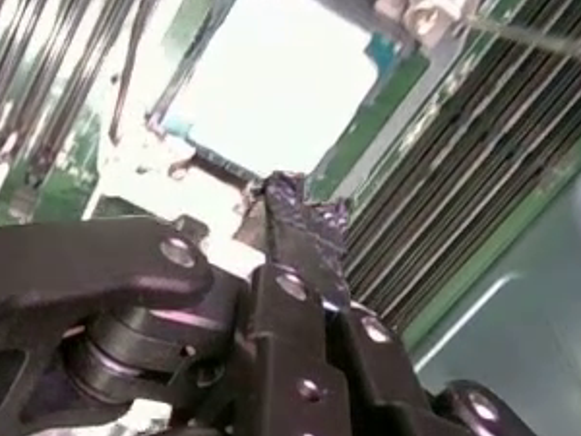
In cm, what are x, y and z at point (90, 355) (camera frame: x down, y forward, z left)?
(1.9, 10.5, 2.8)

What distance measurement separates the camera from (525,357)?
0.218 metres

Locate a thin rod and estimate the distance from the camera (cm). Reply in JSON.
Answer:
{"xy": [554, 43], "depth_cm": 21.5}

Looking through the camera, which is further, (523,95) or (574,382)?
(523,95)

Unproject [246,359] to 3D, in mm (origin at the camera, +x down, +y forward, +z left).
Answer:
(18, 97, 6)

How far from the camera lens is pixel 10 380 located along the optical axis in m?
0.094

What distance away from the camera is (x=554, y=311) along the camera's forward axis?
0.714 ft

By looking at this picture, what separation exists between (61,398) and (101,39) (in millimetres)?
130

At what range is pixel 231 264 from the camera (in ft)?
0.461

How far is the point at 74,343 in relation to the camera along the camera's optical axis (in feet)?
0.347

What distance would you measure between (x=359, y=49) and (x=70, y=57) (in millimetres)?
78

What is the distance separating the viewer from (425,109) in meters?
0.223

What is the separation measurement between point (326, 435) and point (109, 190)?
0.533 feet

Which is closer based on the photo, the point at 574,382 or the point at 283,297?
the point at 283,297

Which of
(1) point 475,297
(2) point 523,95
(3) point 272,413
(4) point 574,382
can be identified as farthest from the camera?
(1) point 475,297

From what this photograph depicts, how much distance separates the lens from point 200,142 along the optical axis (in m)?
0.219

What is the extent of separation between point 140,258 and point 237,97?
0.113 metres

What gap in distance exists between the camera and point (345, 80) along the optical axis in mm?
211
